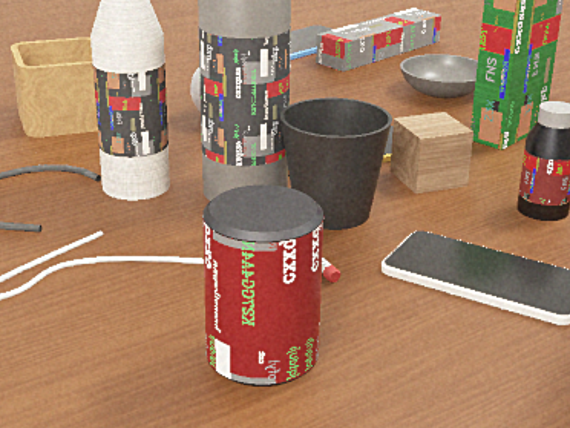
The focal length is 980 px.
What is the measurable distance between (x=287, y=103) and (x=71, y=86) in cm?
25.8

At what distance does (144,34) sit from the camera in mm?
805

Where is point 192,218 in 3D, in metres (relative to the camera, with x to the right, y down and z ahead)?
(-0.078, 0.004, 0.830)

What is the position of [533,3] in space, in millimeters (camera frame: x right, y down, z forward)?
(236, -199, 930)

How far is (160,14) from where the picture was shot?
140.8 centimetres

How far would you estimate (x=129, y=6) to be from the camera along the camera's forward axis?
2.616ft

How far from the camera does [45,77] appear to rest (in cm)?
96.3

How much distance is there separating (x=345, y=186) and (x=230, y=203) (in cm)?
20.4

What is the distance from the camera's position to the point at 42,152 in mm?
952

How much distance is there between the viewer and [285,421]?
58.9cm

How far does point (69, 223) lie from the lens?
819 mm

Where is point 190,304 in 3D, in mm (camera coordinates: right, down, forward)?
(-68, 65, 707)

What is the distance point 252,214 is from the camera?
0.592 meters

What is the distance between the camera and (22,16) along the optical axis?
138.7 cm
